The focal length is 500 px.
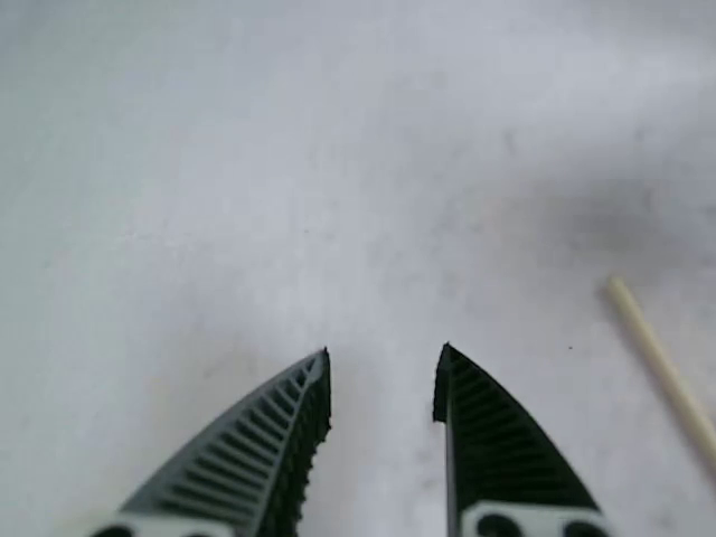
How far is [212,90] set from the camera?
11.02 inches

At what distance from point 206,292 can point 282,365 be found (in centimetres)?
5.2

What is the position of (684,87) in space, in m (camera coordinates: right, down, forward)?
(0.136, -0.075, 0.212)

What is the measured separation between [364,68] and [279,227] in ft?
0.322

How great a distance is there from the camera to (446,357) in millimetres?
128

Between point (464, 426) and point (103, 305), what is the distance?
192mm

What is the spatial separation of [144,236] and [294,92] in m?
0.105

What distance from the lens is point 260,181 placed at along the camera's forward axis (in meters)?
0.243

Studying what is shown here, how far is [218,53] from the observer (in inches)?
11.54

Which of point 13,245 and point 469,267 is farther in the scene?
point 13,245

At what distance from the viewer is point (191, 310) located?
220 millimetres

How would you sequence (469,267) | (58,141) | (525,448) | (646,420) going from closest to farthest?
(525,448) → (646,420) → (469,267) → (58,141)

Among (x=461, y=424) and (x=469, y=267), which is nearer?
(x=461, y=424)

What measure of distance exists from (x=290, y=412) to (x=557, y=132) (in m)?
0.172

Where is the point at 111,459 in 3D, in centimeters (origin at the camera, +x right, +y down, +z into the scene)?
(-9.8, 7.6, 20.0)

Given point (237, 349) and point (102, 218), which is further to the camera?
point (102, 218)

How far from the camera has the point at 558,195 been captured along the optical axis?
20.3cm

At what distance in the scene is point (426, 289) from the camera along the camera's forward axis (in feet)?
0.652

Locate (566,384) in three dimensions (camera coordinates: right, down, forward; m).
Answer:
(0.070, 0.040, 0.172)

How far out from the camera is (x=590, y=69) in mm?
227

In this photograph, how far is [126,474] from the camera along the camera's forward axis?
195 mm

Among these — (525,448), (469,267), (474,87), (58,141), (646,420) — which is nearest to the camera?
(525,448)

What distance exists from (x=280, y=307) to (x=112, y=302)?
0.273 ft
